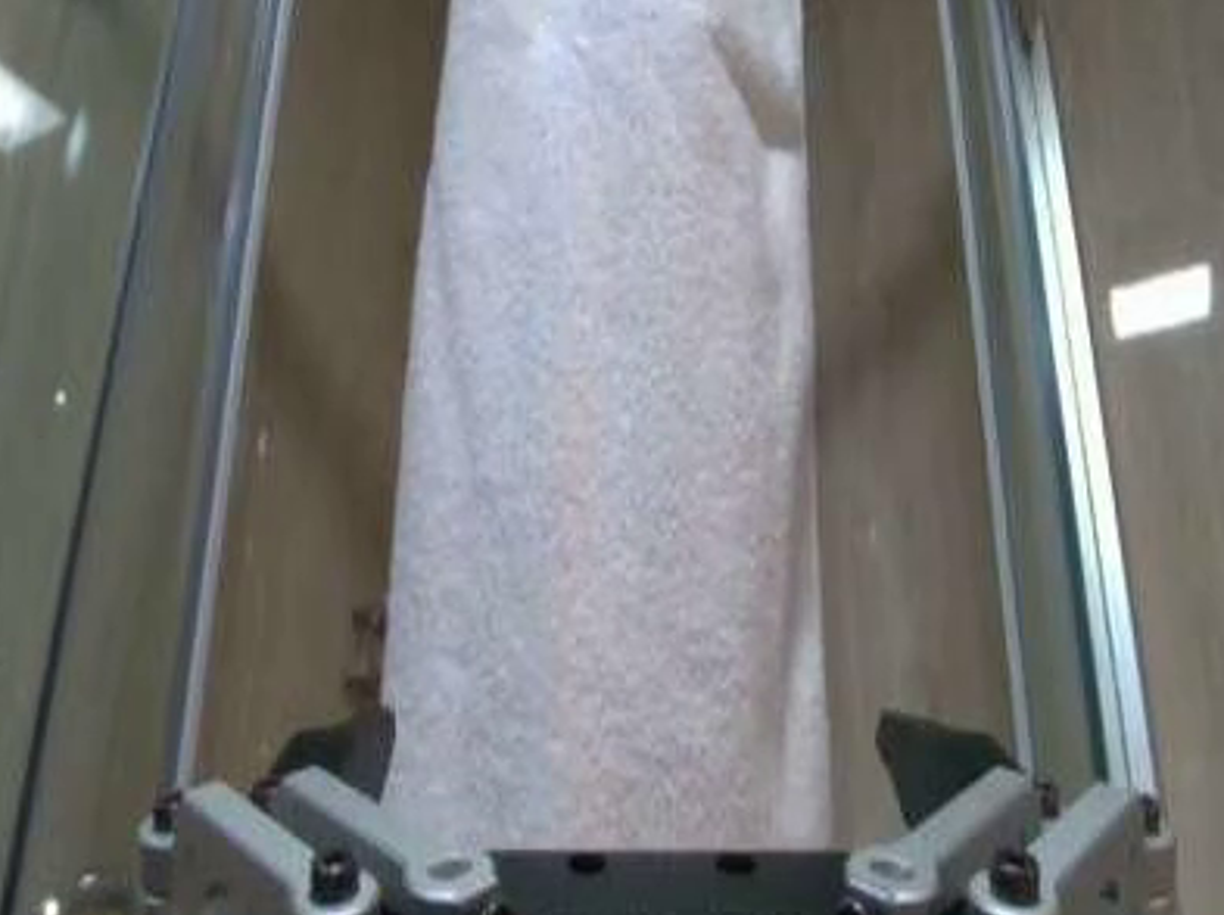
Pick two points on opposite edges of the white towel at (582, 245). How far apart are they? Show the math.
True size ≈ 17.4 cm
Opposite edges: (421, 251), (807, 239)
Apparent size = √((807 - 421)² + (251 - 239)²) = 386 px
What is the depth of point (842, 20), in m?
1.41
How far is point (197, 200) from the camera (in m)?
0.60
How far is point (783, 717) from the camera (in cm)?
38.6
